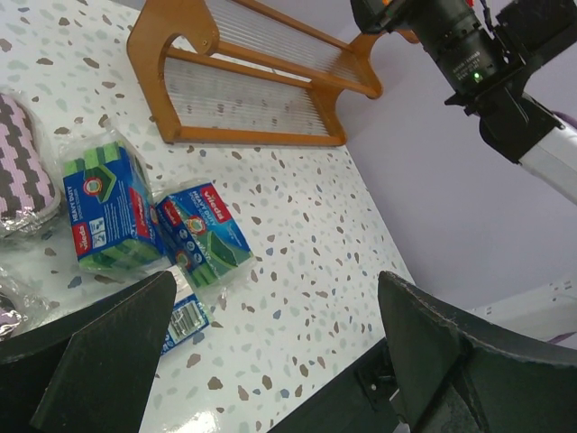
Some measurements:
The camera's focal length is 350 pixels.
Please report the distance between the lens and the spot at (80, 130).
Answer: 0.437 metres
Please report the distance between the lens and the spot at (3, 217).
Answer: 0.295 metres
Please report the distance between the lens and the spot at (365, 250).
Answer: 0.772 metres
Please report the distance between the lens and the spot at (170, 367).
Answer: 0.386 metres
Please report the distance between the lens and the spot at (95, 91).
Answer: 0.479 metres
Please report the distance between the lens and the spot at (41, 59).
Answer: 0.444 metres
